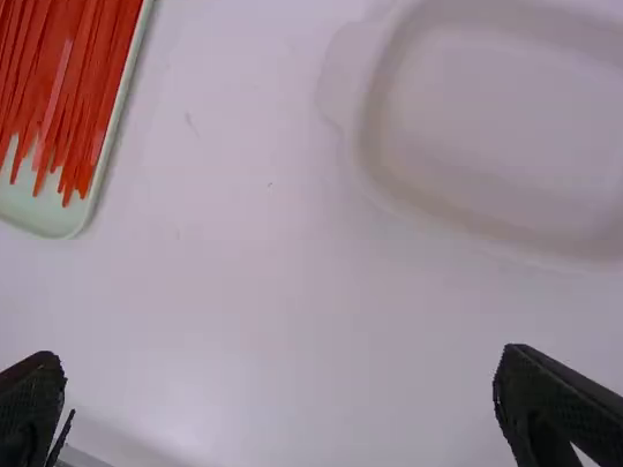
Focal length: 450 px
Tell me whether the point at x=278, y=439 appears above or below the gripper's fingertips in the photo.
below
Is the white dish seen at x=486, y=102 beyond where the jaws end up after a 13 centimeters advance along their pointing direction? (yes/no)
yes
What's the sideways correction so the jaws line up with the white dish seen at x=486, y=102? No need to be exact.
right 0.13 meters
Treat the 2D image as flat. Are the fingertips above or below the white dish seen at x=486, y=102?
below
